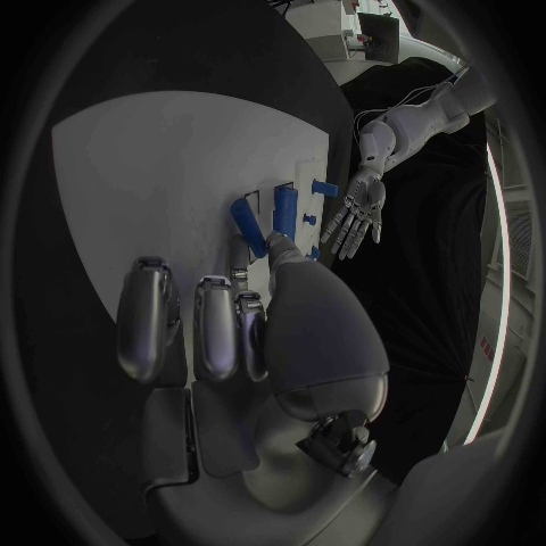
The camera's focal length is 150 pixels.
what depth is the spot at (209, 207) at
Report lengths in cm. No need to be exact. 10cm, roughly.
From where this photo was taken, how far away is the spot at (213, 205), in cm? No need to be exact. I'd estimate 10cm.
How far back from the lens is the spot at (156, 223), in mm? That's 71mm.
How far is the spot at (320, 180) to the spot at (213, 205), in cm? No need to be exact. approx 22cm
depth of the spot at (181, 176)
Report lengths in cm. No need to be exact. The camera is 7cm from the spot at (181, 176).
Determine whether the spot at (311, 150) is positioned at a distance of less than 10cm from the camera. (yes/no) no
